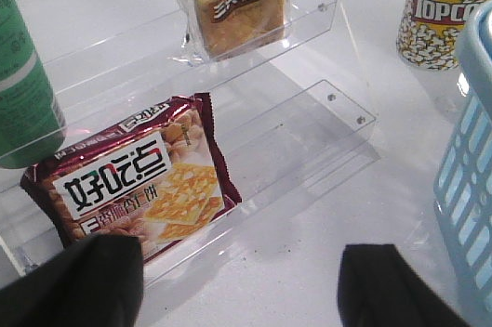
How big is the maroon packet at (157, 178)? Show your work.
Real size ≈ 13.6 cm
Edges: (56, 228), (218, 149)
Size in pixels = sqrt((218 - 56)^2 + (228 - 149)^2) = 180 px
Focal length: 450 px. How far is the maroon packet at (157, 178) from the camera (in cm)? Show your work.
Distance from the camera = focal length * real size / size in pixels = 450 * 13.6 / 180 = 34.0 cm
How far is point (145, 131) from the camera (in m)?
0.33
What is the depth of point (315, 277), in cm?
39.5
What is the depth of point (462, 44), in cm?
31.1
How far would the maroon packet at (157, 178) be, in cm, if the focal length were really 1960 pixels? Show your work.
Distance from the camera = focal length * real size / size in pixels = 1960 * 13.6 / 180 = 148.1 cm
